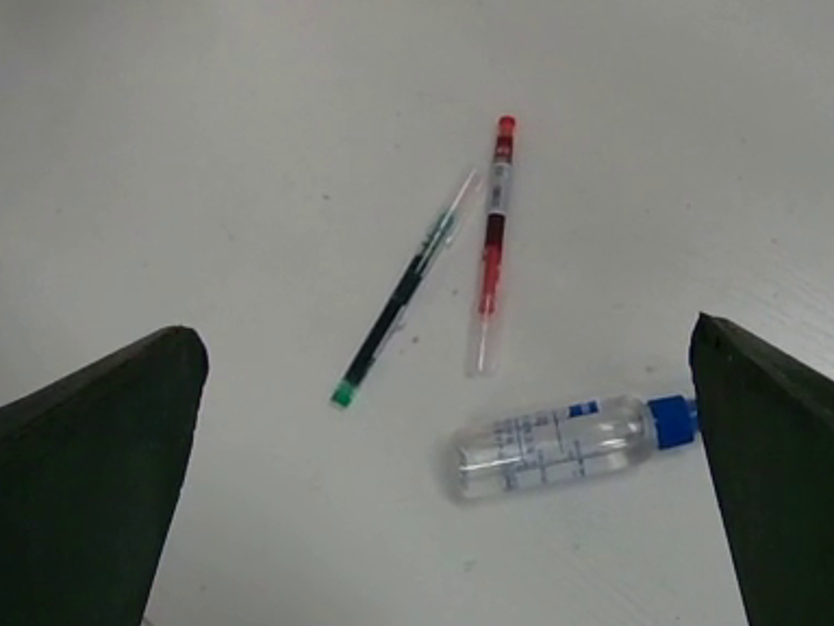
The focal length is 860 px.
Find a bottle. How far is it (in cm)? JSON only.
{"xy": [589, 440], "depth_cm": 37.4}
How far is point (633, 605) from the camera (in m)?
0.373
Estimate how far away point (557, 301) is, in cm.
43.0
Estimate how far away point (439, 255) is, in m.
0.449
